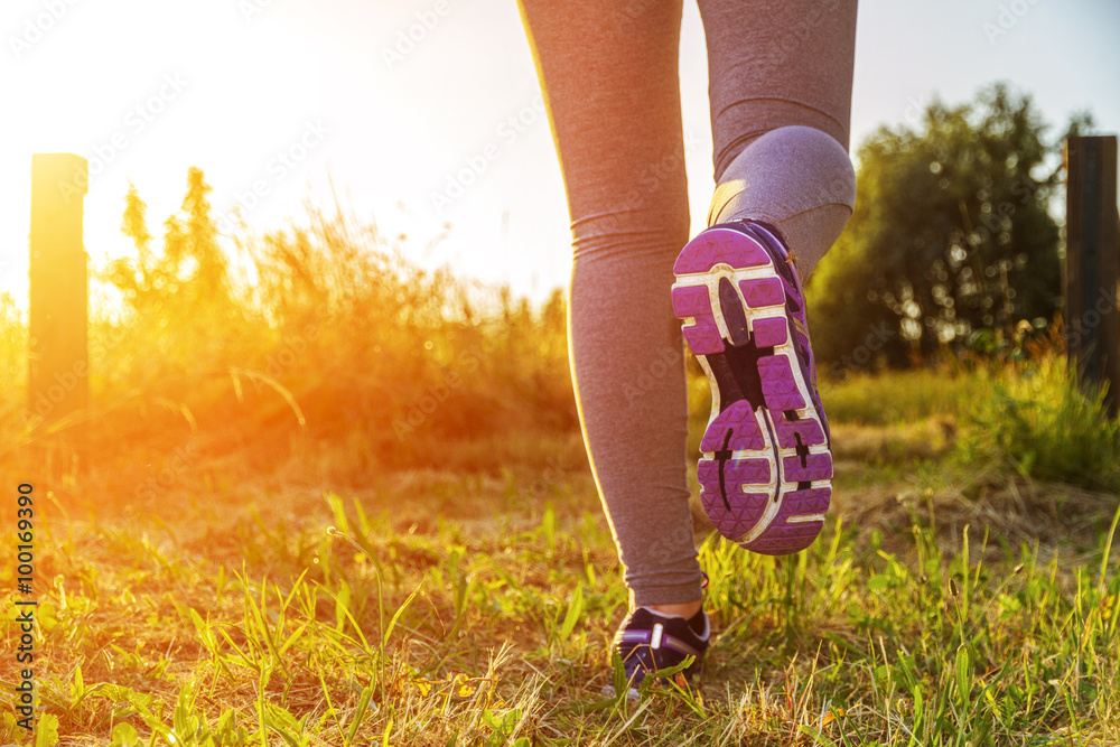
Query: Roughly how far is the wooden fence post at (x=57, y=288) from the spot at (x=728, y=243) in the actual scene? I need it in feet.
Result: about 8.5 ft
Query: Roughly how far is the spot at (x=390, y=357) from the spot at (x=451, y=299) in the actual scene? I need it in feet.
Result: about 1.8 ft
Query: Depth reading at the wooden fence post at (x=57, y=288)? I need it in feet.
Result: about 11.0 ft
